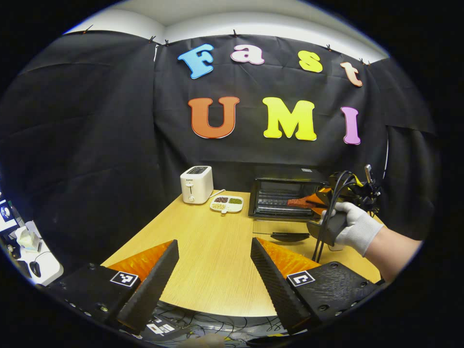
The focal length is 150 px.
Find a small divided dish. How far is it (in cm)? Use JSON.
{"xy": [225, 203], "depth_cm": 69.3}
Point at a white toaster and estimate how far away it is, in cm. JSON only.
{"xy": [195, 181], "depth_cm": 67.3}
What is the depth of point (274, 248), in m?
0.117
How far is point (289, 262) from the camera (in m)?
0.091
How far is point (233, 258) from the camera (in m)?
0.384
